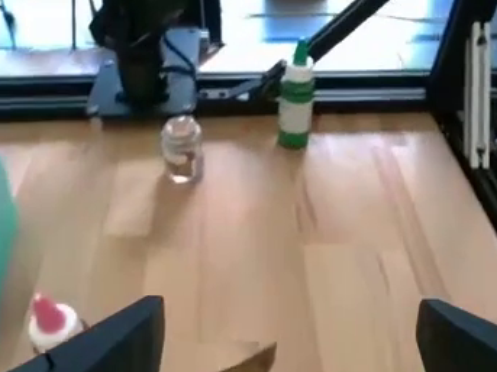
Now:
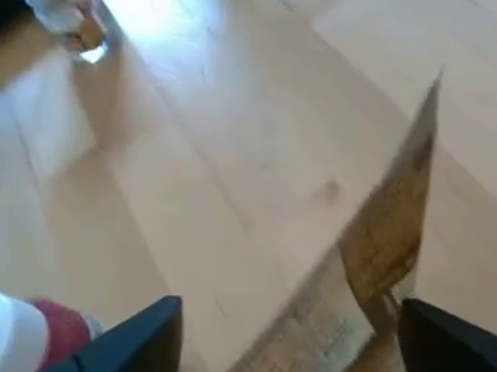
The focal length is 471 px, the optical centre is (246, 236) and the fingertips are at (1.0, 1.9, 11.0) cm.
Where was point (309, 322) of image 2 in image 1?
out of view
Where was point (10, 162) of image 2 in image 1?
[92, 210]
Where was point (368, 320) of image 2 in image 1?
out of view
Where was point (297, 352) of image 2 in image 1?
out of view
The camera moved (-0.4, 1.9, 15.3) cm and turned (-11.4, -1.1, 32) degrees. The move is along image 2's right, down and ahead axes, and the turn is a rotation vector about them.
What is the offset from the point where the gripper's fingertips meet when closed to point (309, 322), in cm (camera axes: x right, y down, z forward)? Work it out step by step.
Same point in image 1: out of view, so can't triangulate
Estimated depth ≈ 11.0 cm
Right of the camera = (x − centre x) × depth ÷ focal length = (309 − 246) × 11.0 ÷ 471 = 1.5 cm
Down from the camera = (y − centre y) × depth ÷ focal length = (322 − 236) × 11.0 ÷ 471 = 2.0 cm
From the fingertips = (right, down, depth) − fingertips = (1.5, 2.0, 11.0) − (1.0, 1.9, 11.0) = (0.5, 0.1, 0.0) cm
Between the fingers? yes
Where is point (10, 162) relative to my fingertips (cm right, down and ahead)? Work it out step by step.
Same point in image 1: (92, 210)
Lens distortion: small
Without the rotation = (92, 210) rotated by (11.4, 1.1, -32) degrees = (84, 204)
Disparity in x = 84 − 10 = 74 px
Pixels from centre = 84 − 246 = -162 px
Depth = (focal length × move right − pixels from centre × move ahead) ÷ disparity = (471 × (-0.4) − (-162) × 15.3) ÷ 74 = (-188.4 − (-2478.6)) ÷ 74 = 2290.2 ÷ 74 = 30.9 cm
Right of the camera = (x − centre x) × depth ÷ focal length = (10 − 246) × 30.9 ÷ 471 = -15.5 cm
Down from the camera = (y − centre y) × depth ÷ focal length = (162 − 236) × 30.9 ÷ 471 = -4.9 cm
From the fingertips = (right, down, depth) − fingertips = (-15.5, -4.9, 30.9) − (1.0, 1.9, 11.0) = (-16.5, -6.8, 19.9) cm
Between the fingers? no
